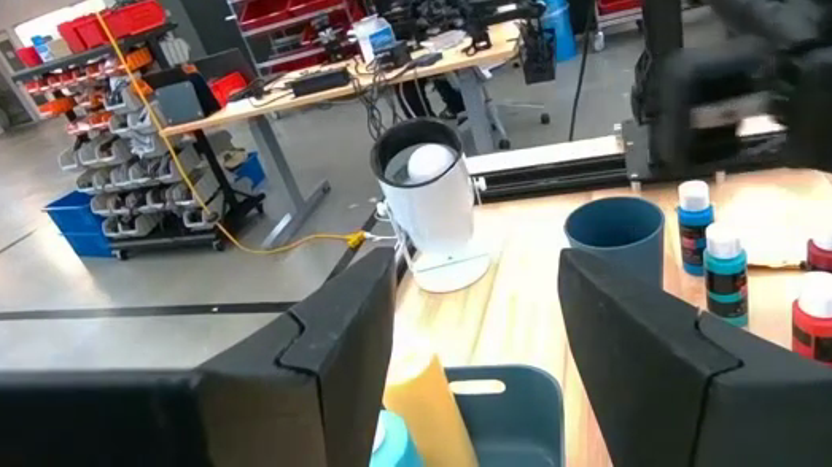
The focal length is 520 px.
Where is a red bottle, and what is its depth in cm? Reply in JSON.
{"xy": [816, 340], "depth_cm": 36.4}
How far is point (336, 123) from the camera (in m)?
4.56
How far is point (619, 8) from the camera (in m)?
4.12
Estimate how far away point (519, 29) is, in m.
2.14
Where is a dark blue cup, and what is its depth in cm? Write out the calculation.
Pixel: (614, 226)
Edge pixels: (570, 215), (663, 247)
Size in pixels = sqrt((663 - 570)^2 + (247 - 215)^2) = 98 px
True size ≈ 8.7 cm
Depth = focal length * true size / size in pixels = 520 * 8.7 / 98 = 46.2 cm
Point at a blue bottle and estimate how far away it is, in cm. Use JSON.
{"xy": [692, 191], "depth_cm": 50.7}
